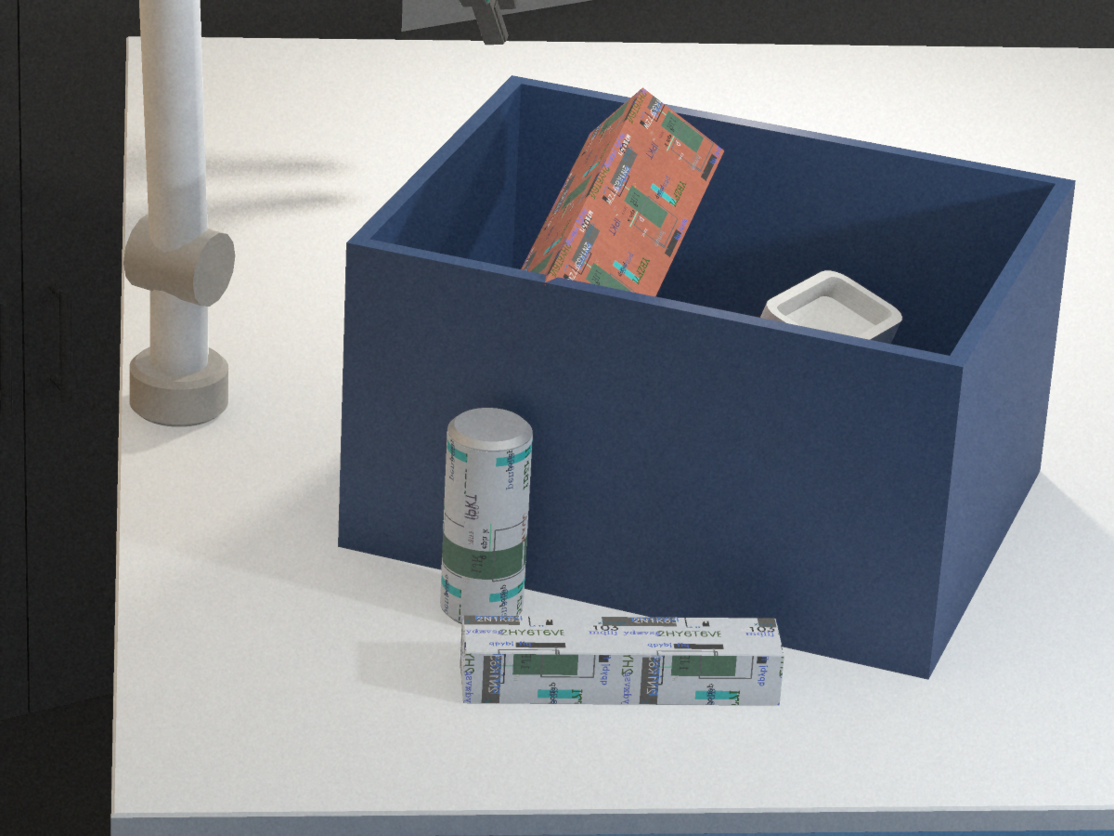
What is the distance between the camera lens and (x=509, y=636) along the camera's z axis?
2394mm

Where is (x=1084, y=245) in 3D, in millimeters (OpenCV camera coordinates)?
(409, -134, 3028)

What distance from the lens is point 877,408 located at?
237.5 centimetres

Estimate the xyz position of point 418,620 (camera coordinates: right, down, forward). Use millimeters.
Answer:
(-88, 129, 2478)

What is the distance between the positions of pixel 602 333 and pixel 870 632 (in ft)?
0.83

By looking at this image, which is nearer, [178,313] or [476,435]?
[476,435]

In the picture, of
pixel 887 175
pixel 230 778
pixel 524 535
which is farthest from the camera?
pixel 887 175

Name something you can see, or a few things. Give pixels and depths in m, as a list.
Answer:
- box [627,200]: 2.484 m

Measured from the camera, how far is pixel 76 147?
141.18 inches

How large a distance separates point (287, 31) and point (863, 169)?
1.13 meters

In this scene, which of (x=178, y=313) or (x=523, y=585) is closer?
(x=523, y=585)

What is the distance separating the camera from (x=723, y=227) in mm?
2687

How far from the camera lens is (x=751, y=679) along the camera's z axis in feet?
7.87

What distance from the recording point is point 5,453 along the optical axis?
3.69m

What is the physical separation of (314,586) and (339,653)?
0.08 meters

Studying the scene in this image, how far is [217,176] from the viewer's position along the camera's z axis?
3.06 meters

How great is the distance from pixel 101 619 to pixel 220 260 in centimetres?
123.4

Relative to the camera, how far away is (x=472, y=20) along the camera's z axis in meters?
5.50
